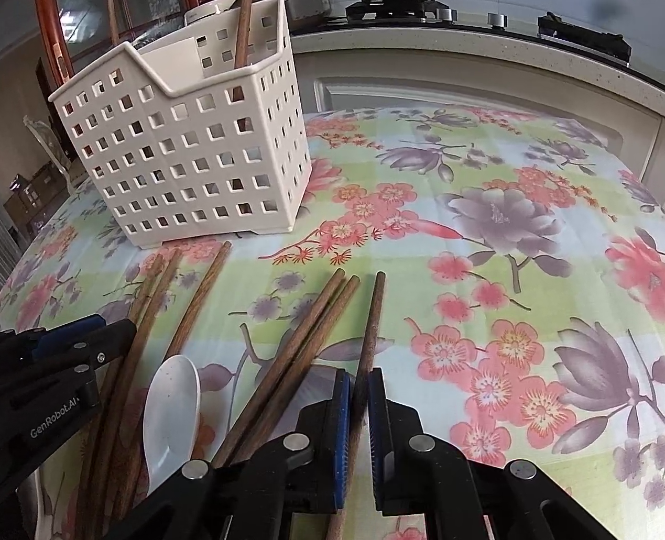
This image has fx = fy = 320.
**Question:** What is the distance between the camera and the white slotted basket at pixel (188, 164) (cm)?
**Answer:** 17.0 cm

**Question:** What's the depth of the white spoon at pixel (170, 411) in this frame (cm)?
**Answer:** 11.6 cm

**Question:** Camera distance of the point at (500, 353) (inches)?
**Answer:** 5.0 in

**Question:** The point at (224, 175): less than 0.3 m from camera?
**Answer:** Yes

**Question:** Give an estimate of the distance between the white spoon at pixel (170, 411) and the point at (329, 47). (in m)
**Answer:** 0.645 m

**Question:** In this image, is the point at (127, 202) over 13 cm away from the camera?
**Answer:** Yes

